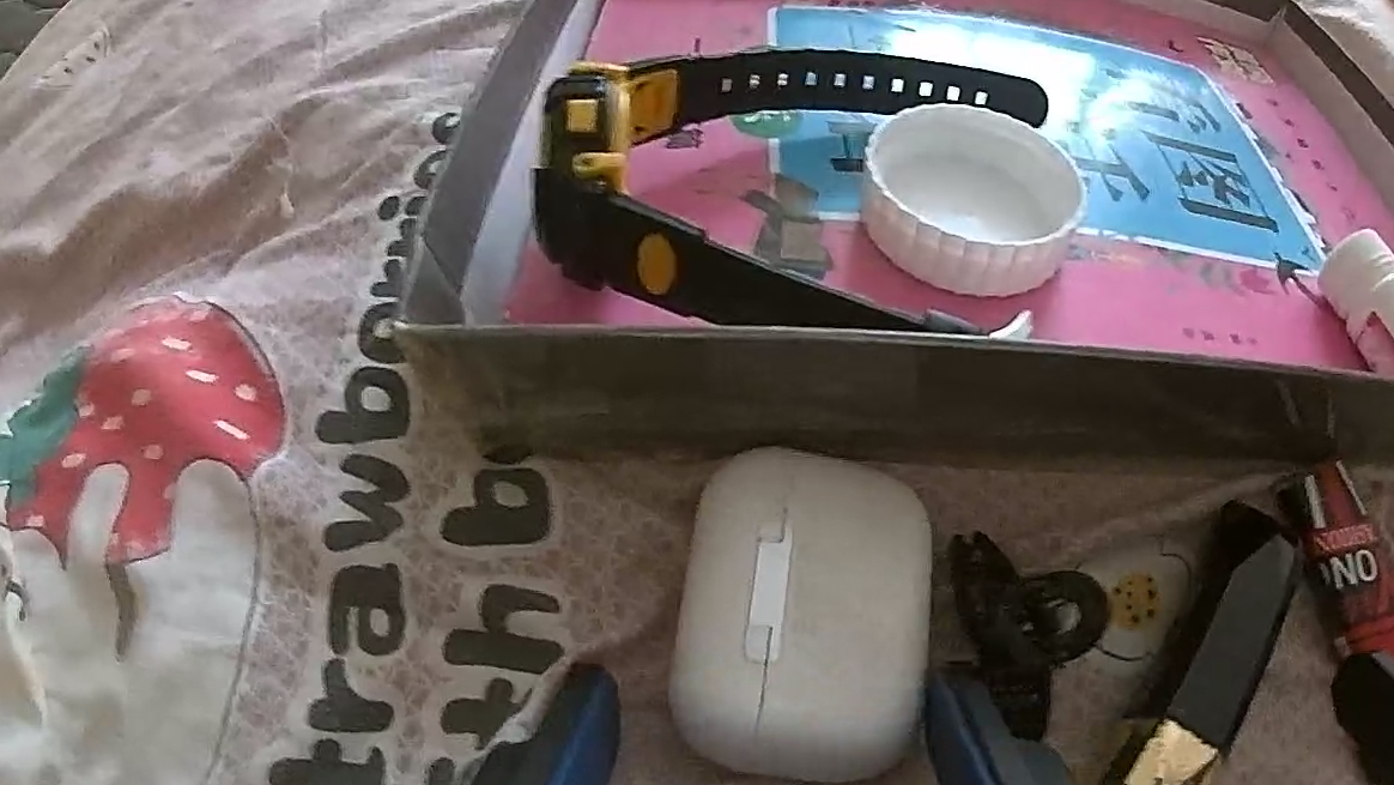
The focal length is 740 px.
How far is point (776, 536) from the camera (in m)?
0.122
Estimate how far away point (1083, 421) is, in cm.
12.9
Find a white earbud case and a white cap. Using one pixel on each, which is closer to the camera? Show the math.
White earbud case: at (800, 611), depth ~ 11.6 cm
White cap: at (971, 199), depth ~ 15.2 cm
Compare the depths: 11.6 < 15.2
Answer: white earbud case
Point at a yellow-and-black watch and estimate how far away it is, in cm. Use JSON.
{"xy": [583, 212], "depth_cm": 12.4}
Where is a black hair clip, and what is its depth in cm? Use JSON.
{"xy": [1013, 611], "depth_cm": 12.6}
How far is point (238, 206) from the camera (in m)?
0.167
